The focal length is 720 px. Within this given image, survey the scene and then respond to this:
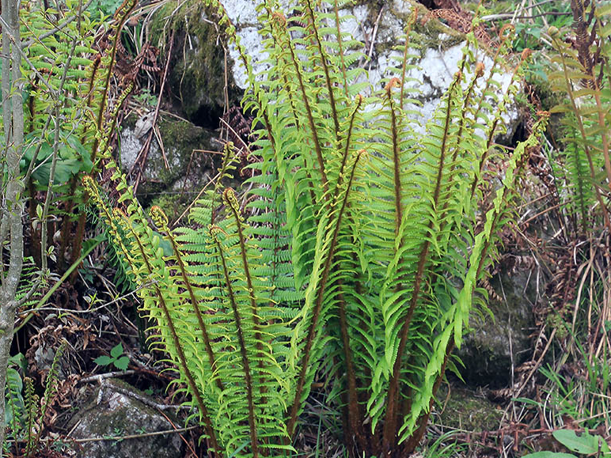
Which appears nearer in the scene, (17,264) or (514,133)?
(17,264)

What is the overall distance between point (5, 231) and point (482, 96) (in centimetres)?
139

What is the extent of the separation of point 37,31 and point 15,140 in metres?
0.66

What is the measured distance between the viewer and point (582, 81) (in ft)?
8.76

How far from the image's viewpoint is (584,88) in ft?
8.22

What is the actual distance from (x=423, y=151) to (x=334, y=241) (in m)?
0.37

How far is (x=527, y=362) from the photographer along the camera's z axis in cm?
273

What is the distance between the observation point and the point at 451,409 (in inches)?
105

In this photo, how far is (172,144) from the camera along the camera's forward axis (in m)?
3.17

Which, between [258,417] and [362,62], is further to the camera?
[362,62]

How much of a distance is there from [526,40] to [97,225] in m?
2.31

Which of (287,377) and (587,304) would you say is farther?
(587,304)

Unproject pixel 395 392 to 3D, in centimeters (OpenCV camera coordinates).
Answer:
(29, 52, 229)

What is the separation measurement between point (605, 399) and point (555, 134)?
1.24 m

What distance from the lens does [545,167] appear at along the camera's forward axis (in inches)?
119

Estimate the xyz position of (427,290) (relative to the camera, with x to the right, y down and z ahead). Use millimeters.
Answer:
(383, 193, 2246)

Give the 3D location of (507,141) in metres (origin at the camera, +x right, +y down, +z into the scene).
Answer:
(0.87, -0.38, 3.07)

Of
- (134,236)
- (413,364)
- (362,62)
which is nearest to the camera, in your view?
(134,236)

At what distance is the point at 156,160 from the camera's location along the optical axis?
3136 mm

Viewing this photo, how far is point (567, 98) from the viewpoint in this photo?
297 centimetres

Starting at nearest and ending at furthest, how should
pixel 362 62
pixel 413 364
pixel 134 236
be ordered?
1. pixel 134 236
2. pixel 413 364
3. pixel 362 62

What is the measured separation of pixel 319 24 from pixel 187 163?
2.90 feet

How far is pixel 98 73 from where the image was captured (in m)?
2.44
